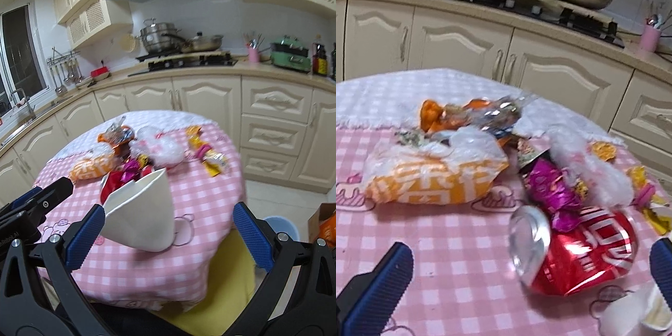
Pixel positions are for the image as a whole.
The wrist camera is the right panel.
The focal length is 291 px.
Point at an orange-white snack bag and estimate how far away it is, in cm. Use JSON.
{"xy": [429, 181], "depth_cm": 23.2}
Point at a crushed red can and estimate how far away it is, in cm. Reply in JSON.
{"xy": [575, 251], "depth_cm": 21.1}
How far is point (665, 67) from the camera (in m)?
0.862
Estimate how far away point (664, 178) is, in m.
0.989
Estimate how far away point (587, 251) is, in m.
0.211
